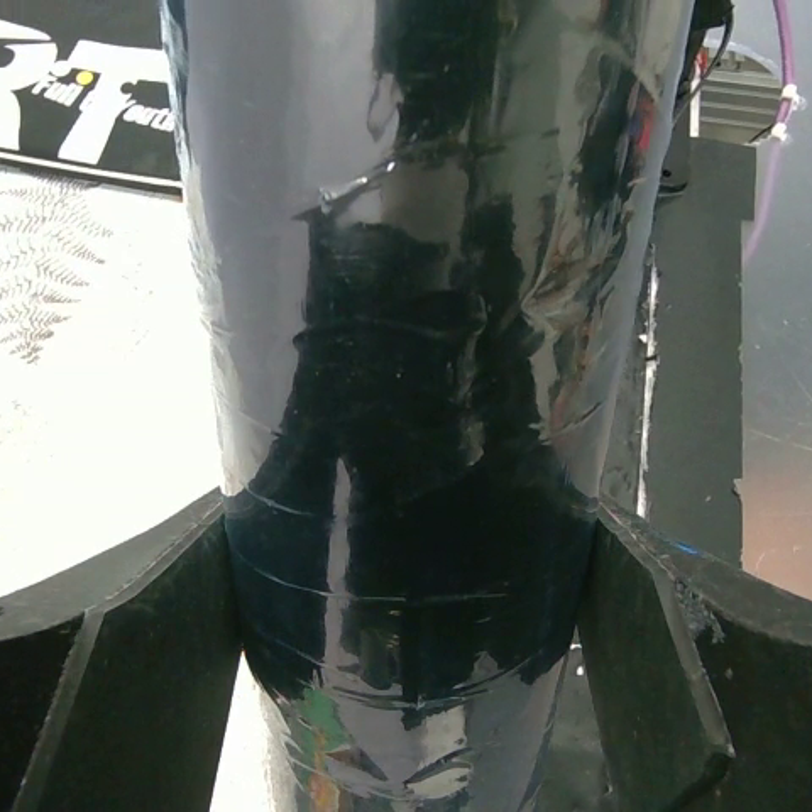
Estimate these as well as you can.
> What's the camera depth reading for the glossy dark tube? Use inches. Answer in JSON.
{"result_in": 2.7}
